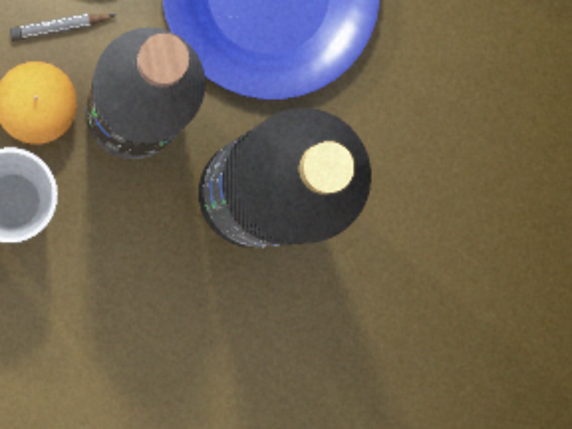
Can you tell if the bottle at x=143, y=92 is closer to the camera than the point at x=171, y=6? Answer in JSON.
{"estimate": true}
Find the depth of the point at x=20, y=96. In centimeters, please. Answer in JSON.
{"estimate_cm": 105.8}
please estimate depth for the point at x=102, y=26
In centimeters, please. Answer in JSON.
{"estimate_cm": 112.8}
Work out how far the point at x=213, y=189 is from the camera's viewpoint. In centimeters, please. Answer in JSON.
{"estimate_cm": 103.4}
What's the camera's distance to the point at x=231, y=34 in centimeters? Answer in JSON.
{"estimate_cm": 114.1}
